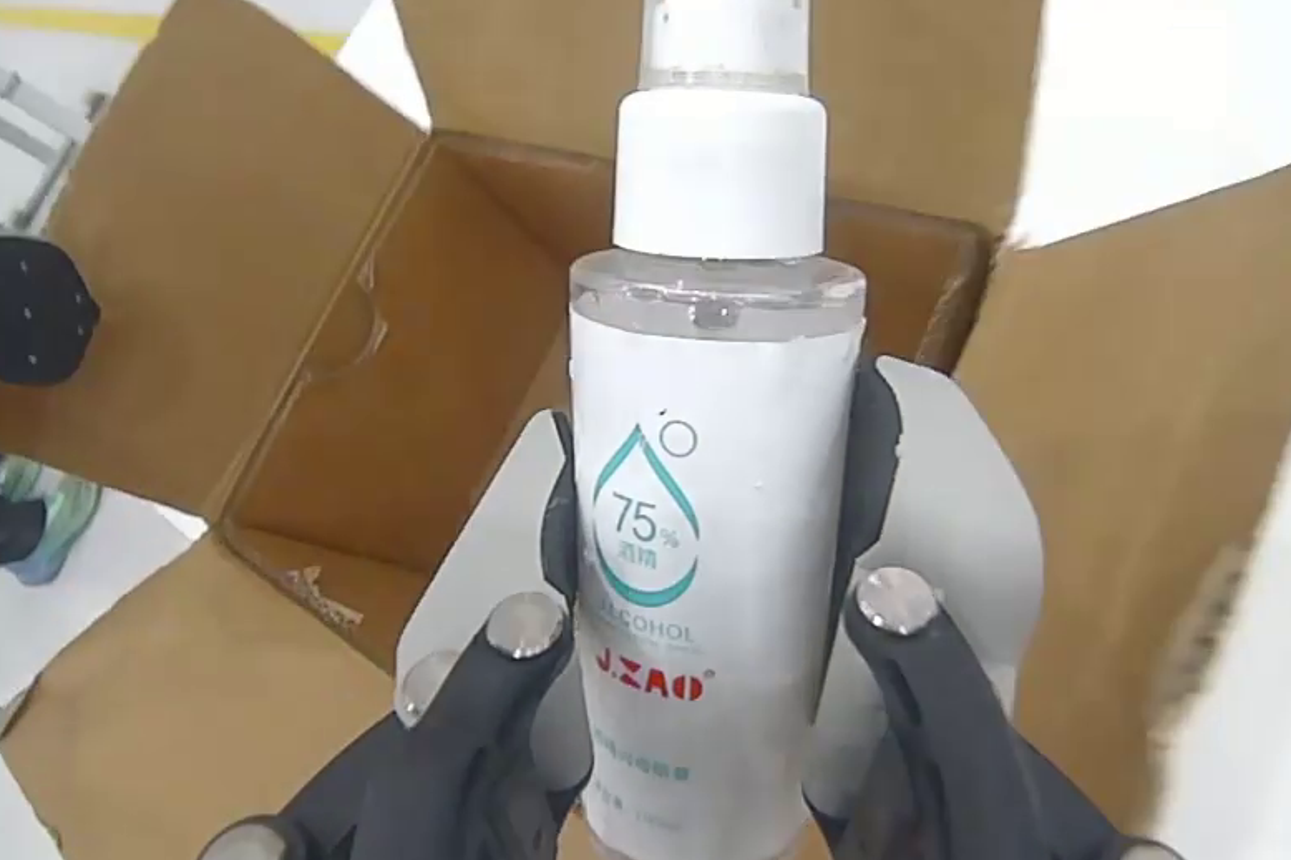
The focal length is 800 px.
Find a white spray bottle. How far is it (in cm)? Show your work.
Pixel: (716, 331)
Opposite edges: (571, 356), (857, 356)
Apparent size = 857 - 571 = 286 px
True size ≈ 3.4 cm
Depth = focal length × true size / apparent size = 800 × 3.4 / 286 = 9.5 cm
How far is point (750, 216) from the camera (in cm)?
8.9
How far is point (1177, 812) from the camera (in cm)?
32.4
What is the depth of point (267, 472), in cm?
38.8
